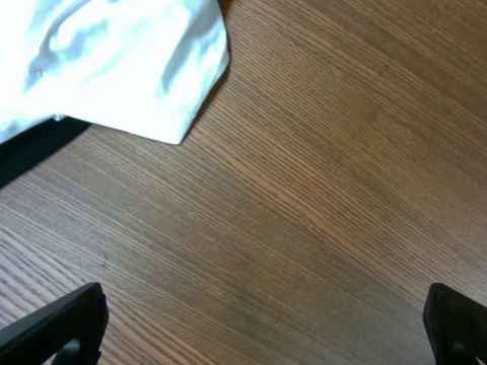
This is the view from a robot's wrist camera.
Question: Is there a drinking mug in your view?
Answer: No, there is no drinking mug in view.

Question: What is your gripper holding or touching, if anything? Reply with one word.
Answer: Nothing

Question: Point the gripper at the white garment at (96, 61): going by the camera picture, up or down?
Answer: Up.

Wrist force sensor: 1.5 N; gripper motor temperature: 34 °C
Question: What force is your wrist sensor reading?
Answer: My wrist force sensor reads 1.5 N.

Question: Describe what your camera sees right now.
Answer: A brown wood-grain surface fills most of the view. A white piece of fabric lies in the upper left, with something dark and flat beside it. Two black gripper fingers are visible at the lower corners.

